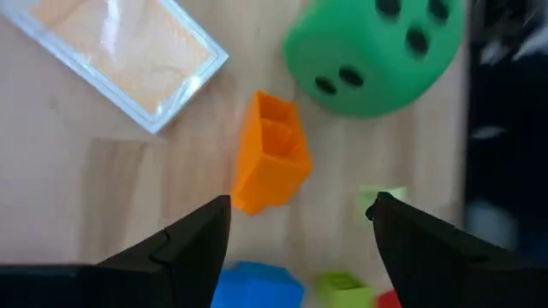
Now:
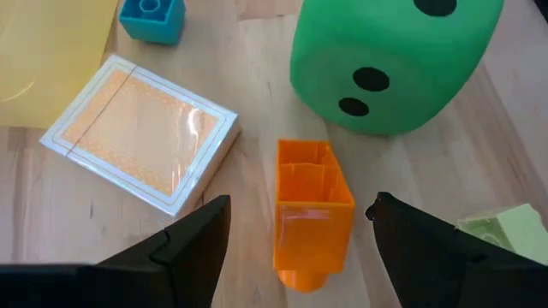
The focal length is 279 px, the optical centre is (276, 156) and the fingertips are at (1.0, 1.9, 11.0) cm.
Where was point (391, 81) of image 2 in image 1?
[364, 84]
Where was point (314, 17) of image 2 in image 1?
[331, 11]
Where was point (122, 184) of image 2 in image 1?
[102, 89]
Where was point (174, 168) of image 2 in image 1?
[159, 90]
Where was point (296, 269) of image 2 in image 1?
[248, 200]
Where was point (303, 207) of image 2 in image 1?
[276, 162]
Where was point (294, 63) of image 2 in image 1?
[294, 34]
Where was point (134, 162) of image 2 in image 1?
[119, 72]
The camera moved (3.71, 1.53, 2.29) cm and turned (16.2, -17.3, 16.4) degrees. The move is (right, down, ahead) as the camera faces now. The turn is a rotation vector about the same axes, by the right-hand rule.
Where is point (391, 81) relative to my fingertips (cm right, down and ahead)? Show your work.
In image 1: (364, 84)
Lens distortion: small
Without the rotation = (364, 84) rotated by (-16.2, 17.3, -16.4) degrees = (445, 123)
Parallax in x = 445 - 391 = 54 px
Pixels from centre = 445 - 276 = 169 px
Depth = (focal length * move right - pixels from centre * move ahead) / parallax = (279 * 3.71 - 169 * 2.29) / 54 = (1035.09 - 387.01) / 54 = 648.08 / 54 = 12.0 cm
Right of the camera = (x - centre x) * depth / focal length = (391 - 276) * 12.0 / 279 = 4.9 cm
Down from the camera = (y - centre y) * depth / focal length = (81 - 156) * 12.0 / 279 = -3.2 cm
From the fingertips = (right, down, depth) - fingertips = (4.9, -3.2, 12.0) - (1.0, 1.9, 11.0) = (3.9, -5.1, 1.0) cm
Between the fingers? no
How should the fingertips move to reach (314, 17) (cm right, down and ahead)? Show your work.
In image 1: (331, 11)
Lens distortion: small
Without the rotation = (331, 11) rotated by (-16.2, 17.3, -16.4) degrees = (381, 71)
Parallax in x = 381 - 314 = 67 px
Pixels from centre = 381 - 276 = 105 px
Depth = (focal length * move right - pixels from centre * move ahead) / parallax = (279 * 3.71 - 105 * 2.29) / 67 = (1035.09 - 240.45) / 67 = 794.64 / 67 = 11.9 cm
Right of the camera = (x - centre x) * depth / focal length = (314 - 276) * 11.9 / 279 = 1.6 cm
Down from the camera = (y - centre y) * depth / focal length = (17 - 156) * 11.9 / 279 = -5.9 cm
From the fingertips = (right, down, depth) - fingertips = (1.6, -5.9, 11.9) - (1.0, 1.9, 11.0) = (0.6, -7.8, 0.9) cm
Between the fingers? no
